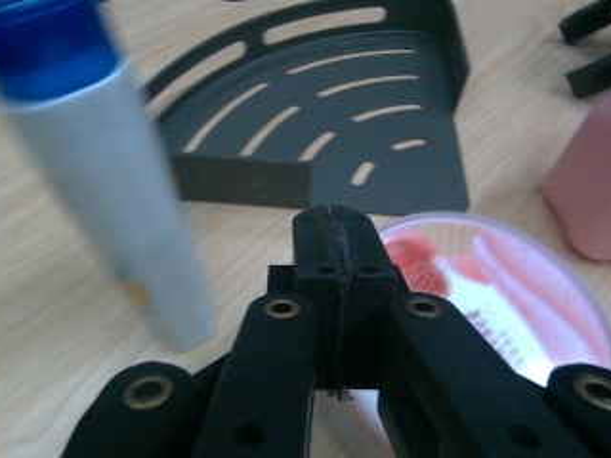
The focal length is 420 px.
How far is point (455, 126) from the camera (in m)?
0.306
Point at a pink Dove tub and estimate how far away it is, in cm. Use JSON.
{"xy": [470, 262], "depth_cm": 16.0}
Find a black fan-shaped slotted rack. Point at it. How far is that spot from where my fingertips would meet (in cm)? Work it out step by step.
Where the fingertips would meet: at (325, 256), depth ≈ 11.4 cm
Black fan-shaped slotted rack: at (312, 126), depth ≈ 31.0 cm
Ahead = object depth − fingertip depth = 31.0 − 11.4 = 19.6 cm
Right of the fingertips ≈ 0.7 cm
Down from the fingertips ≈ -8.4 cm
Straight-line distance = √(ahead² + right² + down²) = √(19.6² + 0.7² + (-8.4)²) = 21.3 cm
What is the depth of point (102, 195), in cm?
11.9
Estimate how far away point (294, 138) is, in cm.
30.2
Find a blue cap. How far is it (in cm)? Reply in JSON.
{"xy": [39, 41], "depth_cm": 8.7}
